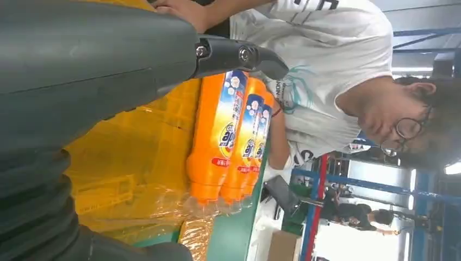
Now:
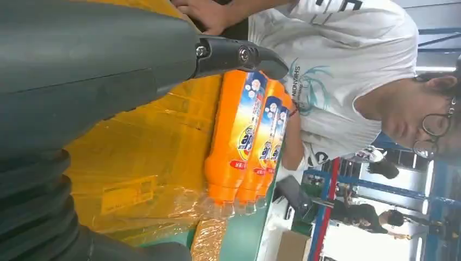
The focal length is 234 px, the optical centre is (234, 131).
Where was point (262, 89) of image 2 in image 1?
[242, 87]
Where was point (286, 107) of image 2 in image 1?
[269, 105]
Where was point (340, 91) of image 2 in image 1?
[321, 89]
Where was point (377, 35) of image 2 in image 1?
[353, 34]
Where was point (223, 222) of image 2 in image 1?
[209, 222]
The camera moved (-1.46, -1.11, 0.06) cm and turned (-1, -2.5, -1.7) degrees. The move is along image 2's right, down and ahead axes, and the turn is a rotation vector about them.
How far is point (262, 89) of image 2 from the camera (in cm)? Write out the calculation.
Same point in image 1: (242, 87)
Lens distortion: small
Without the rotation = (242, 87) rotated by (1, 2.5, 1.7) degrees = (254, 83)
Shift in x = 254 - 262 = -8 px, too small to triangulate
Depth by eye ≈ 41.7 cm
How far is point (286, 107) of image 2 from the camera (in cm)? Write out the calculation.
Same point in image 1: (269, 105)
Lens distortion: small
Without the rotation = (269, 105) rotated by (1, 2.5, 1.7) degrees = (280, 102)
Shift in x = 280 - 286 = -6 px, too small to triangulate
Depth by eye ≈ 53.2 cm
